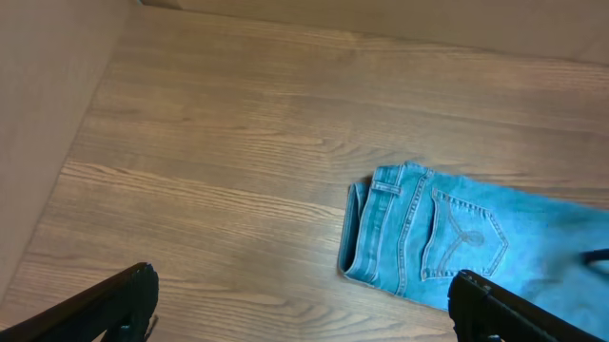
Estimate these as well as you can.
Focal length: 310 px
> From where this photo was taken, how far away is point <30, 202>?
around 51.9 centimetres
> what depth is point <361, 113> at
around 59.0 centimetres
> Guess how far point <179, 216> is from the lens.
around 53.8 centimetres
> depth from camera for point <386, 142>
around 57.1 centimetres
